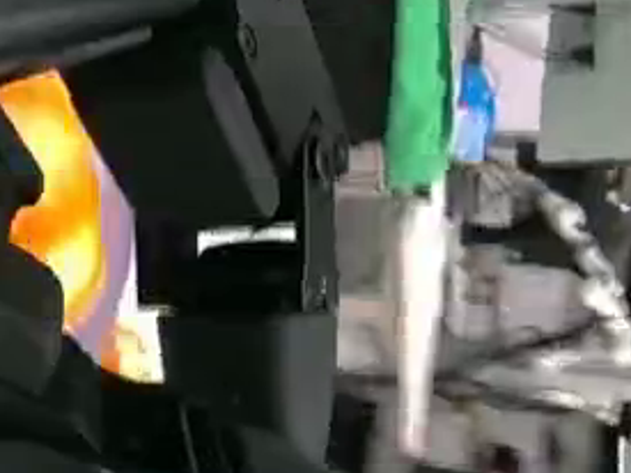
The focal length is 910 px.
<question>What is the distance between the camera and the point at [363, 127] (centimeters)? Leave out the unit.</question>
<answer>101.5</answer>
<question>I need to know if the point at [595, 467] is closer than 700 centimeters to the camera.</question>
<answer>Yes.</answer>
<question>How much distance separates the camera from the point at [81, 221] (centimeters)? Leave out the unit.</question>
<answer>29.1</answer>
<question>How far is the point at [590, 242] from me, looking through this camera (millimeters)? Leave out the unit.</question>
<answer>2248</answer>
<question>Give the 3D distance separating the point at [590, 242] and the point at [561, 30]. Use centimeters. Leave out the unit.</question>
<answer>87.0</answer>
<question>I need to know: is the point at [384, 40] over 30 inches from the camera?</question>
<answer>Yes.</answer>
